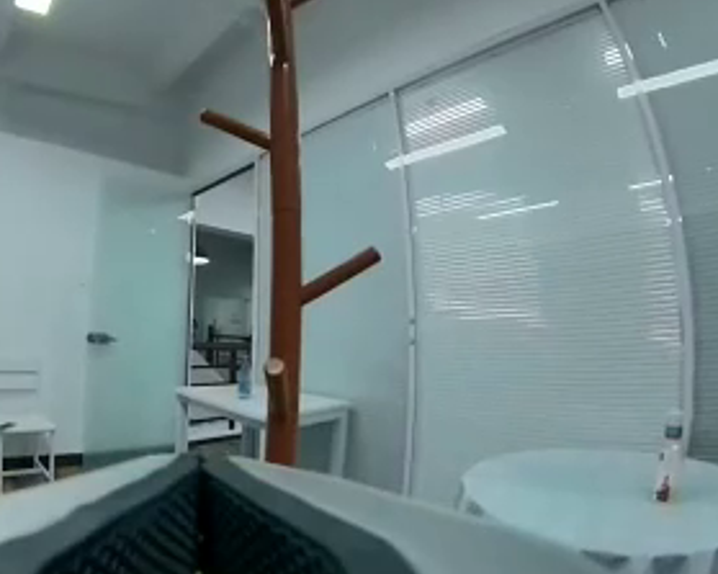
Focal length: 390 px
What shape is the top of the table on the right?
Round
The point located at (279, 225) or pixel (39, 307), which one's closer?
point located at (279, 225)
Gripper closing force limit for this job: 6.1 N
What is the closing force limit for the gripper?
6.1 N
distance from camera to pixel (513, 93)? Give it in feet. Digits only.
5.7
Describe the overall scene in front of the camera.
This is an indoor room with white walls, an open doorway and large glass panels with blinds. A brown wooden post with short pegs stands in the middle, with white tables behind it and to the right. Dark gripper parts show along the bottom edge.
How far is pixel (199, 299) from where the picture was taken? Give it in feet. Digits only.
10.8
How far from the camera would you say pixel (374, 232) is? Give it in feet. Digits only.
6.9
